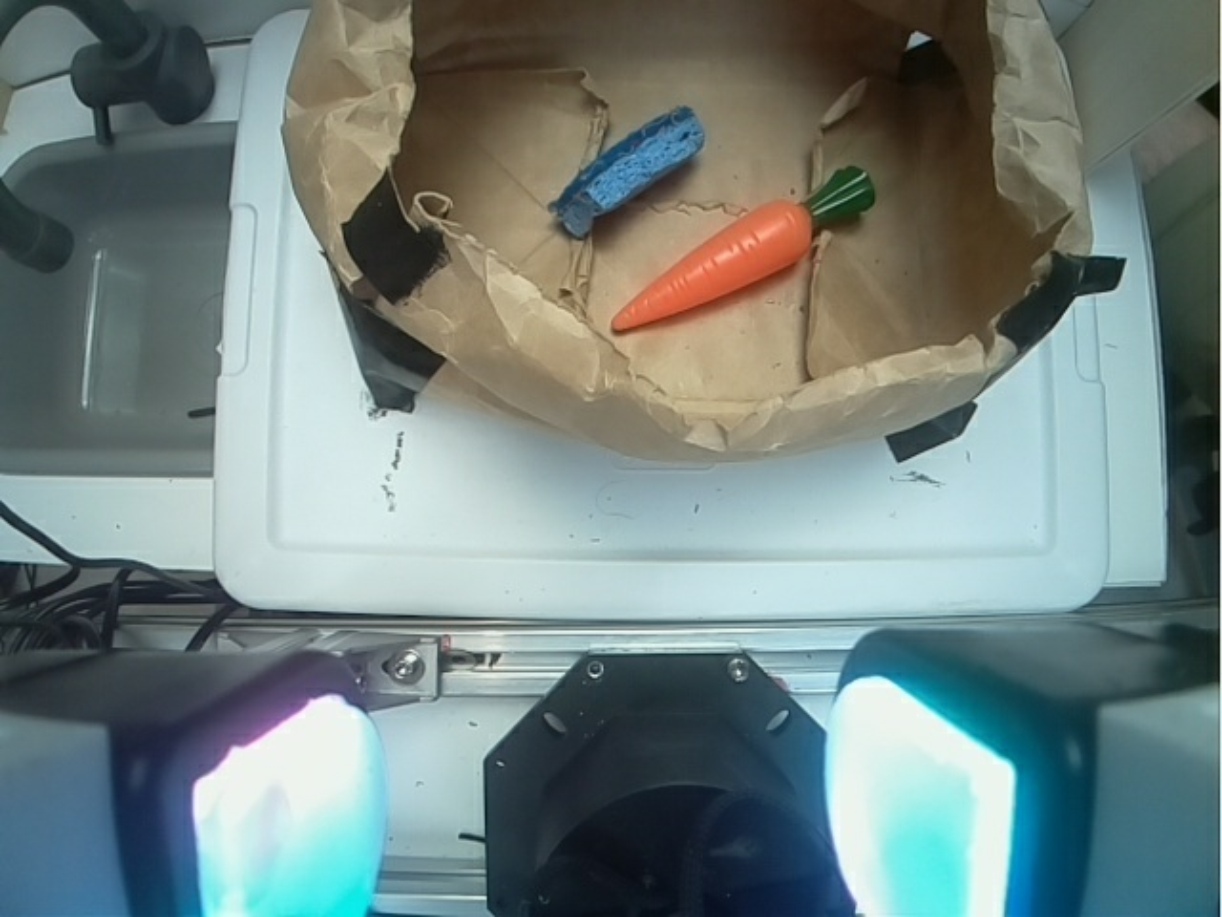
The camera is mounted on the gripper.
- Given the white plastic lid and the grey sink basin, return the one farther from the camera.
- the grey sink basin
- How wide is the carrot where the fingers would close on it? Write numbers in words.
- twenty-seven millimetres
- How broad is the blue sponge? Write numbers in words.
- twenty-one millimetres
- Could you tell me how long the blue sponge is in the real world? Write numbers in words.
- seventy-seven millimetres
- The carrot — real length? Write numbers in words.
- one hundred twenty-four millimetres
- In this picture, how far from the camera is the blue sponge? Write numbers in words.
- two hundred fifty-eight millimetres
